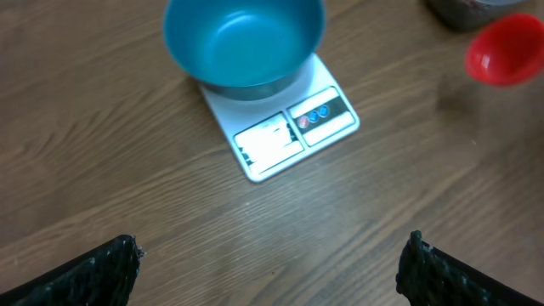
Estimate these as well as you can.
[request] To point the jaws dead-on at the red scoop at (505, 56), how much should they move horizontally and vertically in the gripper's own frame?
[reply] 23.1 centimeters right and 3.9 centimeters up.
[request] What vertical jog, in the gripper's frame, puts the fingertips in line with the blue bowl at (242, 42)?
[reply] 4.4 centimeters up.
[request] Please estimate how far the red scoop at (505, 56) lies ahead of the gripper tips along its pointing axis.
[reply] 21.6 centimeters.
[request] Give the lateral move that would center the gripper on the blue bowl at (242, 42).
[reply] 3.8 centimeters left.
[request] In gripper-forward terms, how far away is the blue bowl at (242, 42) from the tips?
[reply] 30.2 centimeters.
